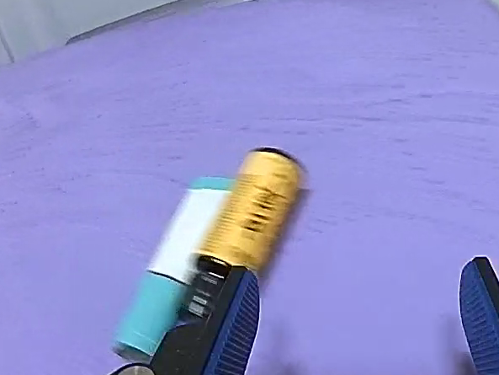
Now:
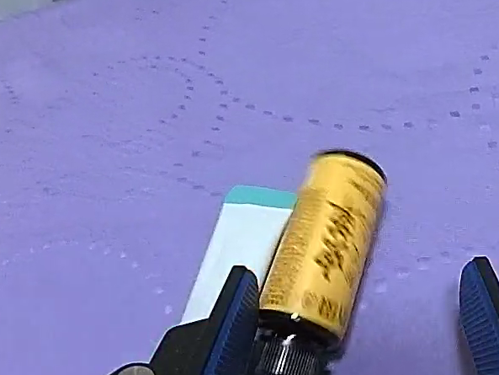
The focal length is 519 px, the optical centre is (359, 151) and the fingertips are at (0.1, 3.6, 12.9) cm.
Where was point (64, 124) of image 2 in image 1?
[70, 142]
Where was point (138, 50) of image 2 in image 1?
[133, 82]
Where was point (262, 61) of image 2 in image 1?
[233, 87]
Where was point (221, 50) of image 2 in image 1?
[201, 79]
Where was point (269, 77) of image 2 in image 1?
[237, 98]
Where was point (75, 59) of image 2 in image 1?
[79, 91]
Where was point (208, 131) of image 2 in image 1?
[186, 142]
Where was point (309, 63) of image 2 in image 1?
[268, 87]
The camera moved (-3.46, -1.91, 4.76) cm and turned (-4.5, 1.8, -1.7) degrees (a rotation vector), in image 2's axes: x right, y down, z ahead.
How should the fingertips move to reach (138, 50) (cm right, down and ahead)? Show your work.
In image 1: (133, 82)
Lens distortion: too large to triangulate
Estimated depth ≈ 24.4 cm
Right of the camera ≈ -11.3 cm
Down from the camera ≈ -5.1 cm
From the fingertips = (right, down, depth) − fingertips = (-11.3, -5.1, 24.4) − (0.1, 3.6, 12.9) = (-11.4, -8.7, 11.5) cm
Between the fingers? no
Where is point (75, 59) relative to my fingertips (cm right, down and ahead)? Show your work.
In image 1: (79, 91)
Lens distortion: too large to triangulate
Estimated depth ≈ 24.9 cm
Right of the camera ≈ -15.5 cm
Down from the camera ≈ -5.0 cm
From the fingertips = (right, down, depth) − fingertips = (-15.5, -5.0, 24.9) − (0.1, 3.6, 12.9) = (-15.6, -8.6, 12.0) cm
Between the fingers? no
